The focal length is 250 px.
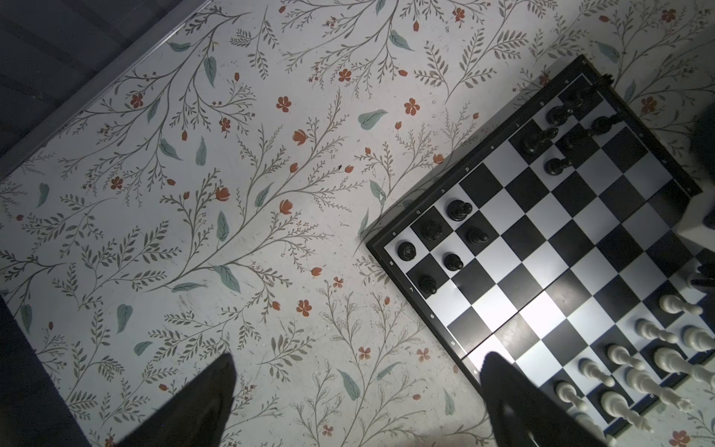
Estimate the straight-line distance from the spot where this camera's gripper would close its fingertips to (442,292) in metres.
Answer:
0.178

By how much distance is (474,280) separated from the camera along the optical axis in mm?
248

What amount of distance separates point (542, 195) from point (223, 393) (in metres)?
0.291

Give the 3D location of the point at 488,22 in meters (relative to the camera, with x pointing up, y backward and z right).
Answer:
(0.203, -0.270, 0.141)

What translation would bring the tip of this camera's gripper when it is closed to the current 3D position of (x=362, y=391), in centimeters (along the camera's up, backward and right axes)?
(-11.5, -17.2, 0.6)

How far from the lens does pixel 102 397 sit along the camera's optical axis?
28.4 centimetres

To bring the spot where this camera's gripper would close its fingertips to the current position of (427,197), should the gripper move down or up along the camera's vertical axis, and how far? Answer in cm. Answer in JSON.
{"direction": "up", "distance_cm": 7.5}

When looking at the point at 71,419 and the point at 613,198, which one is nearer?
the point at 613,198

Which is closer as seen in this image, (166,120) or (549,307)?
(549,307)

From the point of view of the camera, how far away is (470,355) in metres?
0.247

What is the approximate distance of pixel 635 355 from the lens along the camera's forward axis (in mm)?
237

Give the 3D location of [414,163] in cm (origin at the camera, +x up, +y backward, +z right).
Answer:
(6.1, -27.1, 6.1)

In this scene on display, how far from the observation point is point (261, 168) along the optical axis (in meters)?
0.281

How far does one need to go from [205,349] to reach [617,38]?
0.542 m

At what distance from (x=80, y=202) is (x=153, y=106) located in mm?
135

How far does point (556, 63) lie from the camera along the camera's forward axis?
0.265 metres

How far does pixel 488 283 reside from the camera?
0.812ft

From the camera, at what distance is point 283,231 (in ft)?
0.909

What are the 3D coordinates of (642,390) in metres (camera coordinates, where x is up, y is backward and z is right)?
(-0.143, -0.230, 0.261)

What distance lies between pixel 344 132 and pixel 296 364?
242 millimetres

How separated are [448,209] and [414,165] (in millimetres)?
58

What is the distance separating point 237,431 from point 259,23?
0.426m

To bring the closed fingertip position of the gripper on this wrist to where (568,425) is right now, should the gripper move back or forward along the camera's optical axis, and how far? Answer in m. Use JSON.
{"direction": "back", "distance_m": 0.031}

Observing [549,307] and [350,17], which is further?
[350,17]

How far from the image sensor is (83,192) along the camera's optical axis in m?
0.292
